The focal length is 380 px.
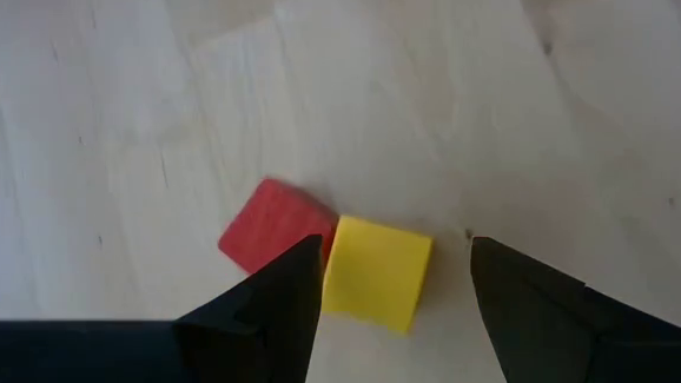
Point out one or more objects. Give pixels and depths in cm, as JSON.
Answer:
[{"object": "yellow cube", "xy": [377, 272], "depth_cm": 11.6}, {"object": "red cube", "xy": [275, 224], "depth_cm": 12.6}]

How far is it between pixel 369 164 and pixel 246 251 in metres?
0.059

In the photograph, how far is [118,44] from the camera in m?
0.182

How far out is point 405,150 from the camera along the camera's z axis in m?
0.152

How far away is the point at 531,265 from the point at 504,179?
68 mm

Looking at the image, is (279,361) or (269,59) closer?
(279,361)

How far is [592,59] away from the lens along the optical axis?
141mm

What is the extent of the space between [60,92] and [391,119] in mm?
160

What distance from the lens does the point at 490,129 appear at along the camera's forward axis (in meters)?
0.146

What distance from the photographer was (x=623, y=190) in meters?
0.135

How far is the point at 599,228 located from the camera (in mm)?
136

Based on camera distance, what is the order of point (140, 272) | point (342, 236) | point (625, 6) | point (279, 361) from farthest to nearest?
point (140, 272)
point (625, 6)
point (342, 236)
point (279, 361)

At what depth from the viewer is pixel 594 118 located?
0.457 feet

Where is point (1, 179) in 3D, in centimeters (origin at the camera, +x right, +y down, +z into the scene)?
(-16.3, -0.6, 18.8)

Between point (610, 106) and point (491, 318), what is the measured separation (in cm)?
10.2

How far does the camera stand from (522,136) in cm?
14.4

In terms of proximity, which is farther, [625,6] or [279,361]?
[625,6]

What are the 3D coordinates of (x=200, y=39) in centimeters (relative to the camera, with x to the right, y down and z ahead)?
(-6.3, -6.9, 17.4)
